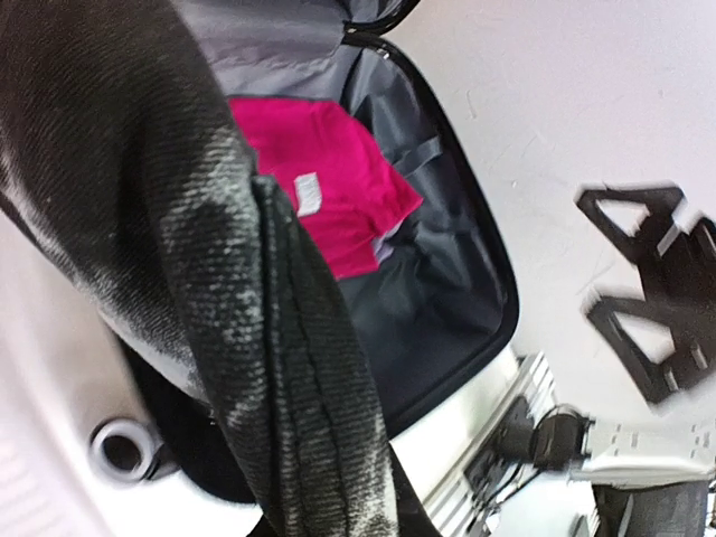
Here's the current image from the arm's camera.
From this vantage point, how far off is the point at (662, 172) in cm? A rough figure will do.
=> About 38 centimeters from the camera.
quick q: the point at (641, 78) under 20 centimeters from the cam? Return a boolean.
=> false
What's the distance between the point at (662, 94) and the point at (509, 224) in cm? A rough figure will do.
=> I'd say 32 centimeters.
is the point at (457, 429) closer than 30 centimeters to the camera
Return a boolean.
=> false
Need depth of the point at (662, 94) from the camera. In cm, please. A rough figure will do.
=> 34 centimeters or so.
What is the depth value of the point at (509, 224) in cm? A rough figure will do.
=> Roughly 58 centimeters.
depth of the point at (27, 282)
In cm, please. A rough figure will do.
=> About 25 centimeters.
